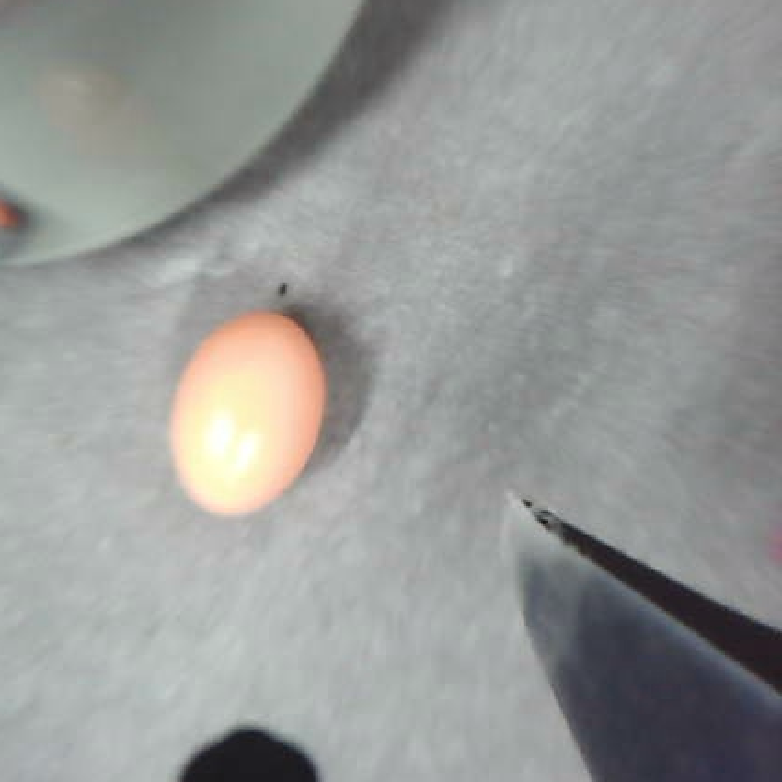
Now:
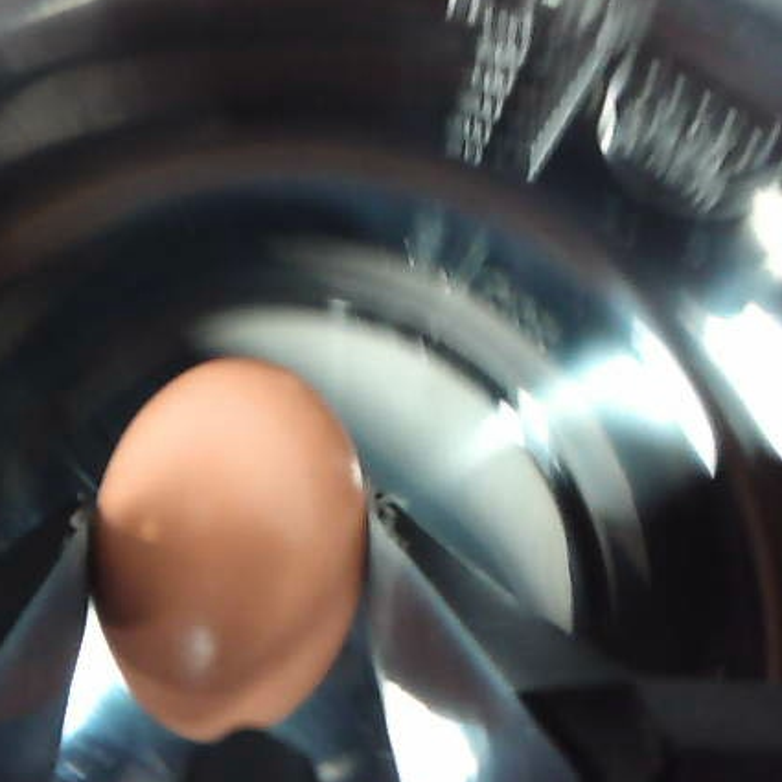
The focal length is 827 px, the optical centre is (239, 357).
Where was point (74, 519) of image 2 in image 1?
on the gripper
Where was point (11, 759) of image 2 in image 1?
on the gripper
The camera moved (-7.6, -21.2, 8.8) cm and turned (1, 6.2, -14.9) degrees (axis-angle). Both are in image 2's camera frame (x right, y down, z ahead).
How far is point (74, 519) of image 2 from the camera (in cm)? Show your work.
Match in image 1: it moves with the camera, so can't triangulate
Depth by eye ≈ 11.7 cm
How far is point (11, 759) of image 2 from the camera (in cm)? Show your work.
Match in image 1: it moves with the camera, so can't triangulate
Depth by eye ≈ 9.2 cm
